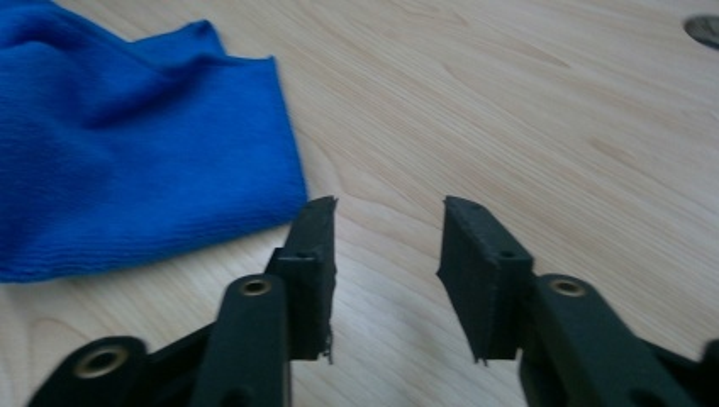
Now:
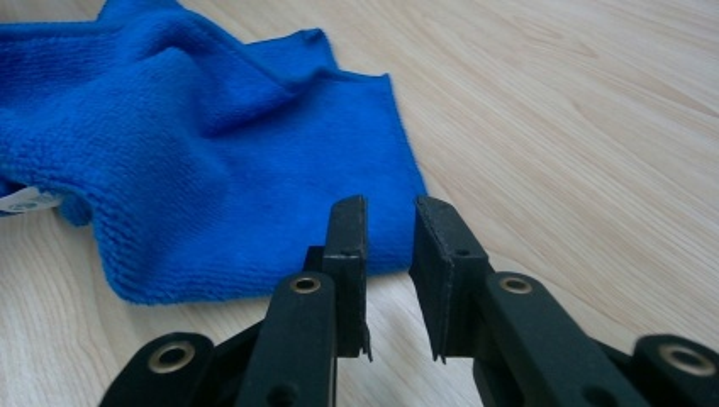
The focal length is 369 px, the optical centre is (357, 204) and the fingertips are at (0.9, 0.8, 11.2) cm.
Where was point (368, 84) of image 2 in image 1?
[253, 66]
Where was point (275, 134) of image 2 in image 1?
[157, 119]
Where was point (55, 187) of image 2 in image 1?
out of view
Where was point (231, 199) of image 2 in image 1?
[113, 181]
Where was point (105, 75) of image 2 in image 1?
out of view
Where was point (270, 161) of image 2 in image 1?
[151, 143]
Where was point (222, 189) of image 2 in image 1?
[104, 173]
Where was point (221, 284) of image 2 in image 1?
[95, 254]
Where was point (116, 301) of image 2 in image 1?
out of view
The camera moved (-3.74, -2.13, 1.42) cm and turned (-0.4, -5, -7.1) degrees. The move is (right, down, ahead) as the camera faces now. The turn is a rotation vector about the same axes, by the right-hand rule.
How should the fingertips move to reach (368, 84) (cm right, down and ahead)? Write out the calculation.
Match in image 1: (253, 66)
Lens distortion: small
Corrected for the turn = (253, 66) rotated by (0.4, 5, 7.1) degrees = (304, 56)
Disparity in x = 304 - 368 = -64 px
Pixels from centre = 304 - 357 = -53 px
Depth = (focal length * move right - pixels from centre * move ahead) / disparity = (369 * (-3.74) - (-53) * 1.42) / (-64) = (-1380.06 - (-75.26)) / (-64) = -1304.8 / (-64) = 20.4 cm
Right of the camera = (x - centre x) * depth / focal length = (368 - 357) * 20.4 / 369 = 0.6 cm
Down from the camera = (y - centre y) * depth / focal length = (84 - 204) * 20.4 / 369 = -6.6 cm
From the fingertips = (right, down, depth) - fingertips = (0.6, -6.6, 20.4) - (0.9, 0.8, 11.2) = (-0.3, -7.4, 9.2) cm
Between the fingers? no
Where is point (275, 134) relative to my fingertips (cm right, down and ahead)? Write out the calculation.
Match in image 1: (157, 119)
Lens distortion: small
Corrected for the turn = (157, 119) rotated by (0.4, 5, 7.1) degrees = (208, 99)
Disparity in x = 208 - 275 = -67 px
Pixels from centre = 208 - 357 = -149 px
Depth = (focal length * move right - pixels from centre * move ahead) / disparity = (369 * (-3.74) - (-149) * 1.42) / (-67) = (-1380.06 - (-211.58)) / (-67) = -1168.48 / (-67) = 17.4 cm
Right of the camera = (x - centre x) * depth / focal length = (275 - 357) * 17.4 / 369 = -3.9 cm
Down from the camera = (y - centre y) * depth / focal length = (134 - 204) * 17.4 / 369 = -3.3 cm
From the fingertips = (right, down, depth) - fingertips = (-3.9, -3.3, 17.4) - (0.9, 0.8, 11.2) = (-4.8, -4.1, 6.2) cm
Between the fingers? no
